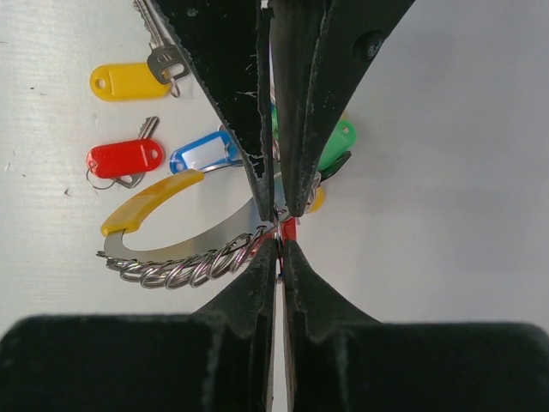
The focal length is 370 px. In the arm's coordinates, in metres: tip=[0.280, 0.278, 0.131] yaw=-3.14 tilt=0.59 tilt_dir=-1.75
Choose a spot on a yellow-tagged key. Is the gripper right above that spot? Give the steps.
Yellow-tagged key: at (122, 81)
Where the gripper would land: (259, 177)
Offset right in the picture ~ -0.086 m
Offset up in the picture ~ 0.066 m
Picture right, in the arm's axes = (cos(yaw), sin(yaw)) = (cos(-3.14), sin(-3.14)) = (-1.000, -0.002)
Picture up, in the arm's axes = (-sin(yaw), cos(yaw)) = (0.002, -1.000)
Move = offset right * picture right + offset up * picture up = -0.086 * (-1.000, -0.002) + 0.066 * (0.002, -1.000) = (0.086, -0.066) m
New position = tip + move = (0.280, 0.278) + (0.086, -0.066) = (0.366, 0.212) m
Length of the move = sqrt(0.086**2 + (-0.066)**2) = 0.108 m
Lined up (within 0.02 m)? 0.108 >= 0.02, so no
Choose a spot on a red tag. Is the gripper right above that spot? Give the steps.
Red tag: at (127, 158)
Where the gripper would land: (259, 177)
Offset right in the picture ~ -0.088 m
Offset up in the picture ~ 0.017 m
Picture right, in the arm's axes = (cos(yaw), sin(yaw)) = (cos(-3.14), sin(-3.14)) = (-1.000, -0.002)
Picture up, in the arm's axes = (-sin(yaw), cos(yaw)) = (0.002, -1.000)
Move = offset right * picture right + offset up * picture up = -0.088 * (-1.000, -0.002) + 0.017 * (0.002, -1.000) = (0.088, -0.017) m
New position = tip + move = (0.280, 0.278) + (0.088, -0.017) = (0.368, 0.261) m
Length of the move = sqrt(0.088**2 + (-0.017)**2) = 0.090 m
Lined up (within 0.02 m)? 0.090 >= 0.02, so no
